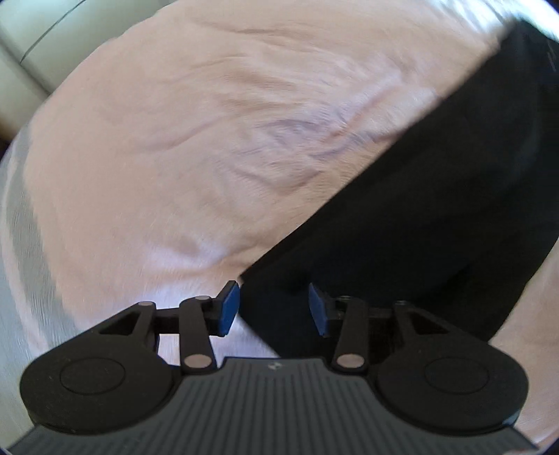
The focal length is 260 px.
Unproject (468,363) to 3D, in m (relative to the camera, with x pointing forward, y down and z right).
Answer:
(0.050, 0.037, 0.054)

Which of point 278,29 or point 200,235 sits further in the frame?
point 278,29

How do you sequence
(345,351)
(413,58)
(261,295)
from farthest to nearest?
(413,58)
(261,295)
(345,351)

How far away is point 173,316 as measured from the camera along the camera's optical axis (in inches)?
3.56

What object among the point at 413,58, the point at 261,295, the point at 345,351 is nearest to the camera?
the point at 345,351

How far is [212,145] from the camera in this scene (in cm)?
25.5

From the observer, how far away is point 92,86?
38.1cm

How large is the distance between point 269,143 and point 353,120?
0.087 meters

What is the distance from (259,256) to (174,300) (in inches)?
3.24

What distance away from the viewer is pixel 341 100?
0.248 m

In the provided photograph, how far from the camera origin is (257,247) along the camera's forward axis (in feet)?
0.683

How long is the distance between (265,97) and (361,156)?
0.130m

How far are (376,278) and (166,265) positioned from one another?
173mm

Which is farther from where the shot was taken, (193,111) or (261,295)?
(193,111)

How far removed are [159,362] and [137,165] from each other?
26.8 cm

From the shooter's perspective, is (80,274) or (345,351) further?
(80,274)

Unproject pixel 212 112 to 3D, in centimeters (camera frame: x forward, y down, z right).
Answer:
(27.3, -13.2, -7.1)

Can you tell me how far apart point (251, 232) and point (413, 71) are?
279 millimetres

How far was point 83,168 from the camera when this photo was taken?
0.931 feet

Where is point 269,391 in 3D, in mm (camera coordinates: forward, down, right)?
(52, 38, -1)

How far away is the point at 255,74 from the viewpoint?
0.285 metres

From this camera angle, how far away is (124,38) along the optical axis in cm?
44.6

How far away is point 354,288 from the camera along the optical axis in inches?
6.82
